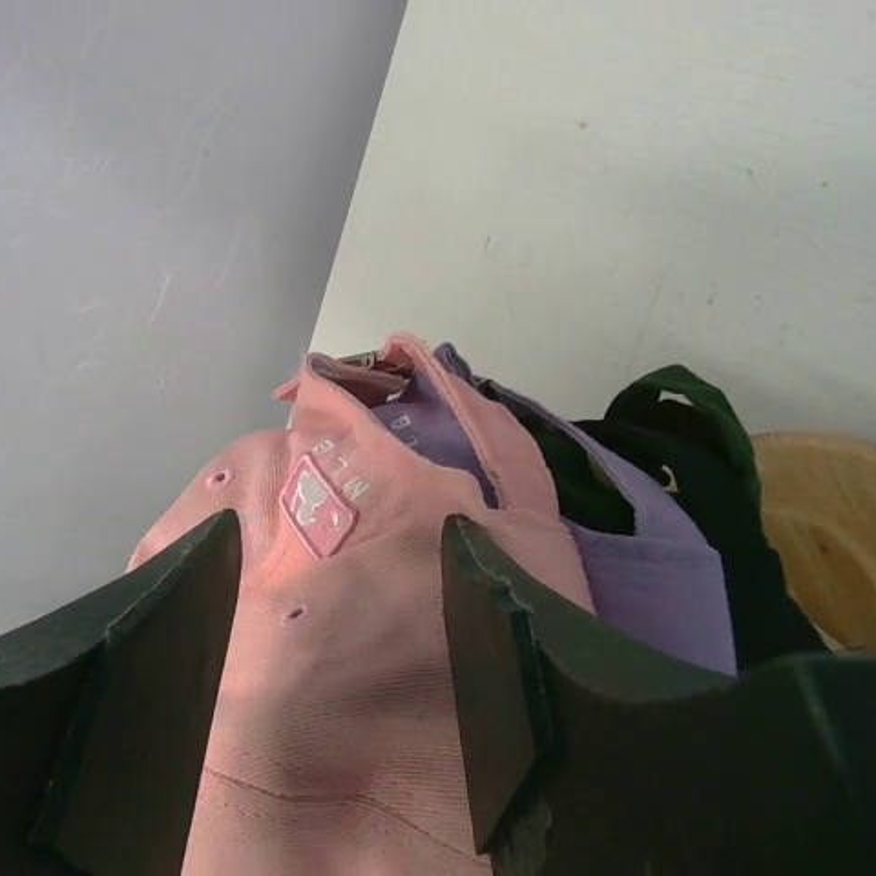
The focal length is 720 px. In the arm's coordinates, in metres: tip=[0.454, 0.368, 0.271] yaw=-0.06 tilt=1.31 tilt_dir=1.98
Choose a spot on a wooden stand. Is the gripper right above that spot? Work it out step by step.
Wooden stand: pixel (864, 530)
Going straight down, the gripper lands at: (429, 531)
Gap right in the picture ≈ -0.003 m
Gap up in the picture ≈ 0.006 m
Picture right, in the arm's axes = (cos(yaw), sin(yaw)) = (cos(-0.06), sin(-0.06)) = (0.998, -0.060)
Picture up, in the arm's axes = (-sin(yaw), cos(yaw)) = (0.060, 0.998)
Move = gap right × picture right + gap up × picture up = -0.003 × (0.998, -0.060) + 0.006 × (0.060, 0.998) = (-0.003, 0.006) m
Goal = tip + move = (0.454, 0.368) + (-0.003, 0.006) = (0.451, 0.374) m
Length of the move = √((-0.003)² + 0.006²) = 0.007 m
Lined up (within 0.02 m)? 0.007 < 0.02, so yes
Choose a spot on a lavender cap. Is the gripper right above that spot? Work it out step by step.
Lavender cap: pixel (645, 566)
Going straight down, the gripper lands at: (429, 531)
Gap right in the picture ≈ 0.024 m
Gap up in the picture ≈ -0.008 m
Picture right, in the arm's axes = (cos(yaw), sin(yaw)) = (cos(-0.06), sin(-0.06)) = (0.998, -0.060)
Picture up, in the arm's axes = (-sin(yaw), cos(yaw)) = (0.060, 0.998)
Move = gap right × picture right + gap up × picture up = 0.024 × (0.998, -0.060) + (-0.008) × (0.060, 0.998) = (0.023, -0.009) m
Goal = tip + move = (0.454, 0.368) + (0.023, -0.009) = (0.477, 0.359) m
Length of the move = √(0.023² + (-0.009)²) = 0.025 m
Lined up (within 0.02 m)? 0.025 ≥ 0.02, so no
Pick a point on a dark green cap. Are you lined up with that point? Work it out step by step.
Dark green cap: pixel (699, 438)
Going straight down, the gripper lands at: (429, 531)
Gap right in the picture ≈ 0.018 m
Gap up in the picture ≈ 0.025 m
Picture right, in the arm's axes = (cos(yaw), sin(yaw)) = (cos(-0.06), sin(-0.06)) = (0.998, -0.060)
Picture up, in the arm's axes = (-sin(yaw), cos(yaw)) = (0.060, 0.998)
Move = gap right × picture right + gap up × picture up = 0.018 × (0.998, -0.060) + 0.025 × (0.060, 0.998) = (0.019, 0.024) m
Goal = tip + move = (0.454, 0.368) + (0.019, 0.024) = (0.473, 0.392) m
Length of the move = √(0.019² + 0.024²) = 0.031 m
Lined up (within 0.02 m)? 0.031 ≥ 0.02, so no
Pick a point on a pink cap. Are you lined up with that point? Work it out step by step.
Pink cap: pixel (334, 730)
Going straight down, the gripper lands at: (429, 531)
Gap right in the picture ≈ -0.006 m
Gap up in the picture ≈ -0.042 m
Picture right, in the arm's axes = (cos(yaw), sin(yaw)) = (cos(-0.06), sin(-0.06)) = (0.998, -0.060)
Picture up, in the arm's axes = (-sin(yaw), cos(yaw)) = (0.060, 0.998)
Move = gap right × picture right + gap up × picture up = -0.006 × (0.998, -0.060) + (-0.042) × (0.060, 0.998) = (-0.009, -0.042) m
Goal = tip + move = (0.454, 0.368) + (-0.009, -0.042) = (0.445, 0.326) m
Length of the move = √((-0.009)² + (-0.042)²) = 0.043 m
Lined up (within 0.02 m)? 0.043 ≥ 0.02, so no
